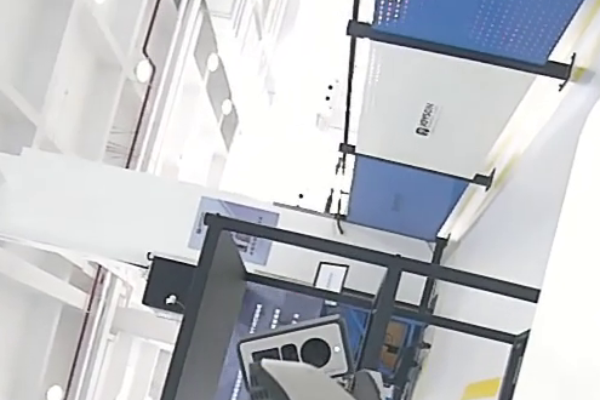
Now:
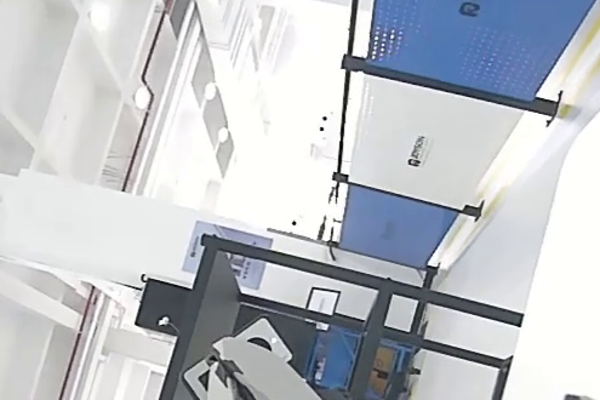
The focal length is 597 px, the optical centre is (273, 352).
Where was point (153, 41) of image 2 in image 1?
[153, 12]
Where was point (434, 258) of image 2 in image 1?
[444, 229]
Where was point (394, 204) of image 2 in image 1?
[403, 174]
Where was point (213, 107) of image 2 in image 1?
[217, 78]
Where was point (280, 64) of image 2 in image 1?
[284, 33]
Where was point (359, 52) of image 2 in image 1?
[364, 17]
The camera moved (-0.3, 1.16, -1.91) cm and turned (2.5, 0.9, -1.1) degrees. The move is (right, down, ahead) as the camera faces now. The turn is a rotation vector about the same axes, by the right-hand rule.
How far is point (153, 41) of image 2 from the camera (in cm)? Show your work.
Same point in image 1: (153, 12)
Lens distortion: too large to triangulate
Estimated depth ~ 490.4 cm
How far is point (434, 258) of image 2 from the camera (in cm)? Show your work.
Same point in image 1: (444, 229)
Lens distortion: small
Corrected for the turn = (444, 229) rotated by (-2.5, -0.9, 1.1) degrees = (435, 260)
Disparity in y = 260 - 258 = 2 px, too small to triangulate
Estimated depth ~ 324.9 cm
